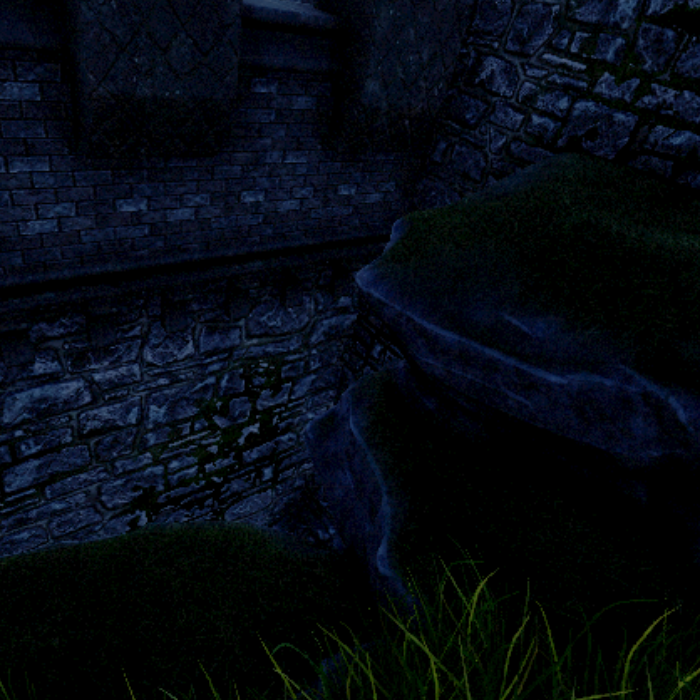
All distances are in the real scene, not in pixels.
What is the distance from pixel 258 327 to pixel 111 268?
10.1 feet

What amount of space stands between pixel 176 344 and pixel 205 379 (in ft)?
3.20

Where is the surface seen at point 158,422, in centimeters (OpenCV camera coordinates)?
(-313, 120, 845)

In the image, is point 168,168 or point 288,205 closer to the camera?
point 168,168

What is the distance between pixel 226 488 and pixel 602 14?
9373 mm

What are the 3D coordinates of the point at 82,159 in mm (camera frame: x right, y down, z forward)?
(-2588, -1806, 5213)

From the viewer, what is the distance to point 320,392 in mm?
10898

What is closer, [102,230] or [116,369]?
[102,230]

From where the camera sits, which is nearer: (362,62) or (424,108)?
(362,62)

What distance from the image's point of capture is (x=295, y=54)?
603 centimetres

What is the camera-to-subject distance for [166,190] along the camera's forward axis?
5922 mm

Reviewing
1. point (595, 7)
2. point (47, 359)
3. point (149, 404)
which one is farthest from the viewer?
point (149, 404)

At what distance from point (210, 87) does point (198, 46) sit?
34 centimetres

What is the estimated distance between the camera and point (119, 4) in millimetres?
4324

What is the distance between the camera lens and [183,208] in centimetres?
617

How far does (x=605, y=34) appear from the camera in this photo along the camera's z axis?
6182 millimetres

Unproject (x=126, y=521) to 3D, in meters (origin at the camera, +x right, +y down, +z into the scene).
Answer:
(-4.10, 3.15, 9.29)

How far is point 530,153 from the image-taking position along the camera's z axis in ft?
23.2

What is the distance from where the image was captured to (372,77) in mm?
6235

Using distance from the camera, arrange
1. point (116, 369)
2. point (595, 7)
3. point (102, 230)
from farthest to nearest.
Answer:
point (116, 369), point (595, 7), point (102, 230)

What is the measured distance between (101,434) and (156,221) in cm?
362

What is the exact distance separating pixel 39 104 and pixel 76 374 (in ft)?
11.4

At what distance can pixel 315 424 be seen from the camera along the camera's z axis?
5.31 m
